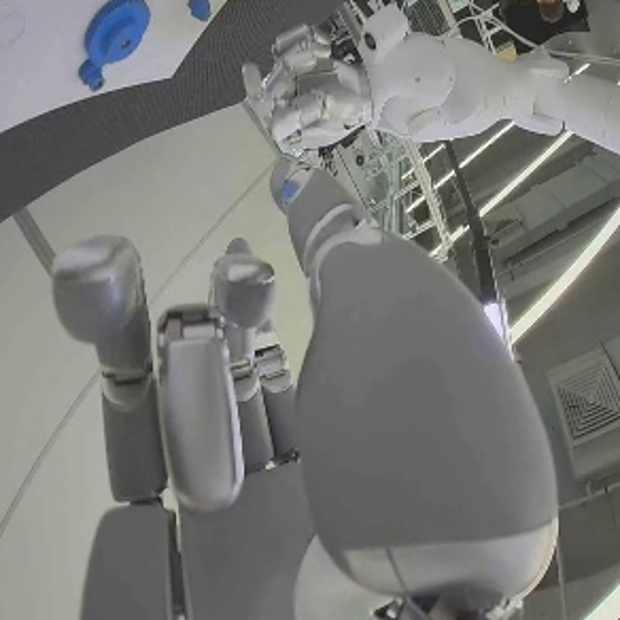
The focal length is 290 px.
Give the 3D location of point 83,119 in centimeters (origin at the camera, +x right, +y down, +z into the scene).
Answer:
(-27.2, -17.5, 25.1)

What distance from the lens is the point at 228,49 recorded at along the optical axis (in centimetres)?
39.2

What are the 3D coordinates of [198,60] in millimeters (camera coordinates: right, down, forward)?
(-174, -299, 354)

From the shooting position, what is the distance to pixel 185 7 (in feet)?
0.73

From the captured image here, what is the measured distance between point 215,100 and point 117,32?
463mm

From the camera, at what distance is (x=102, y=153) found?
35.8 cm

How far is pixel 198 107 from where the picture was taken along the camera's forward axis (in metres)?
0.53

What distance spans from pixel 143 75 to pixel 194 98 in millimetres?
219

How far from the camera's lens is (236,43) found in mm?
392

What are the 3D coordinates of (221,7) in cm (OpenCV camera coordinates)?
(-11.5, -29.9, 27.1)

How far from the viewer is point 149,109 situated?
0.37 meters

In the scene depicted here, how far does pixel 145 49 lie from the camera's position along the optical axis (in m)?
0.24

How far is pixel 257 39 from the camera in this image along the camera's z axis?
432 millimetres

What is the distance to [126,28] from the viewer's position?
0.17m
